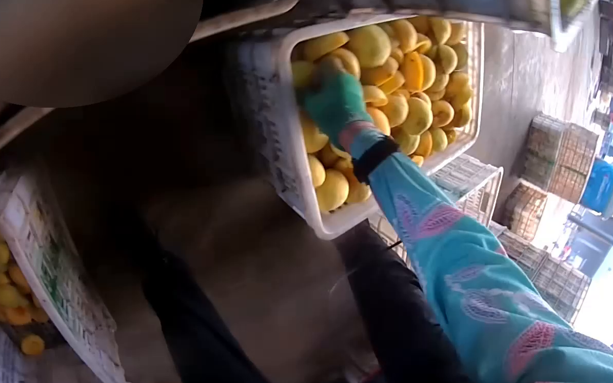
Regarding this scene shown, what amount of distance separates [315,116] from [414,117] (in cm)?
24.1

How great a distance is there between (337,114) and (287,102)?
0.070 meters

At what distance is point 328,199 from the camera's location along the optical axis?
532 millimetres

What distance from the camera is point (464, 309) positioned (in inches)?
8.76

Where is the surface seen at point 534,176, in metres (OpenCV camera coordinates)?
(1.709, -0.113, 1.908)

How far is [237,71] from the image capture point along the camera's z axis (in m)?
0.529

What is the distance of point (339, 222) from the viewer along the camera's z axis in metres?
0.584

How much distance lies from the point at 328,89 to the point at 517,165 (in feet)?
6.652

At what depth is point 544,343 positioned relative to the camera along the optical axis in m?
0.157

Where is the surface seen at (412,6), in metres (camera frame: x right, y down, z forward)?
(0.112, -0.196, 0.278)

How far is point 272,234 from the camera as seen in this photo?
2.802 feet

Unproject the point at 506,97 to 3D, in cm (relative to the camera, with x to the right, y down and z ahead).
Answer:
(114.5, -53.6, 148.8)

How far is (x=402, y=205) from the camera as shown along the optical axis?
314 mm

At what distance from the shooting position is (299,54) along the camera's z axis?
44.4 cm

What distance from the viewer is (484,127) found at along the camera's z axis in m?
1.550
